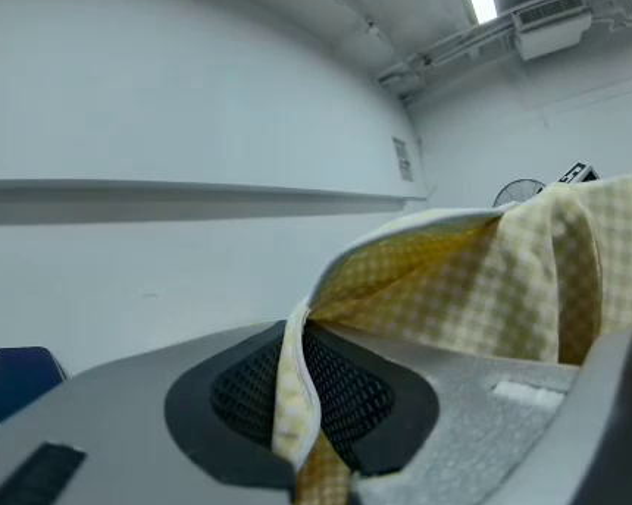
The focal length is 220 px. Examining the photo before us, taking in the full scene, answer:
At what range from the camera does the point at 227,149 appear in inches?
39.79

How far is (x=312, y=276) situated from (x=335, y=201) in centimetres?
63.0

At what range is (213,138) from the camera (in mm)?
957

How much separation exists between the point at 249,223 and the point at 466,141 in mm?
2967

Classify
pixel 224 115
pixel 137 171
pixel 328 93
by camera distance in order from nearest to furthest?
1. pixel 137 171
2. pixel 224 115
3. pixel 328 93

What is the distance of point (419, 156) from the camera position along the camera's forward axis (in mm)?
2916

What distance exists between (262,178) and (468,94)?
305.8cm

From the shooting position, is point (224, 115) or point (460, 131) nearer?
point (224, 115)

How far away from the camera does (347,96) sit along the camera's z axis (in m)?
1.77

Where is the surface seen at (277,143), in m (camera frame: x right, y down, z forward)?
(-0.235, -0.666, 1.231)

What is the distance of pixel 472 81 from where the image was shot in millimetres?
2096

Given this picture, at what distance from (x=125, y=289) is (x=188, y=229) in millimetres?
411

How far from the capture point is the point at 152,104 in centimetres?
72.6

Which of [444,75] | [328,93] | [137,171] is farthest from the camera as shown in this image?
[444,75]

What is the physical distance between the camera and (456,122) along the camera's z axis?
244.3 centimetres

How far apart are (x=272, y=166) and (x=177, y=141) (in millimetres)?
549

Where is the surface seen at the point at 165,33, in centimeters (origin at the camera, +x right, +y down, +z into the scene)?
(-81.7, -115.9, 67.5)

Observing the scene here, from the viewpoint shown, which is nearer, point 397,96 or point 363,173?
point 363,173

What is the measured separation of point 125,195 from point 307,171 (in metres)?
1.07

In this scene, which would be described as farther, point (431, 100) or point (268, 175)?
point (431, 100)

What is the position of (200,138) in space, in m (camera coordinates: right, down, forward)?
(-0.570, -0.547, 0.910)

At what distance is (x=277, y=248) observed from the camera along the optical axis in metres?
1.37

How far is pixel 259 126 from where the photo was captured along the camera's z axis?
1.14 meters
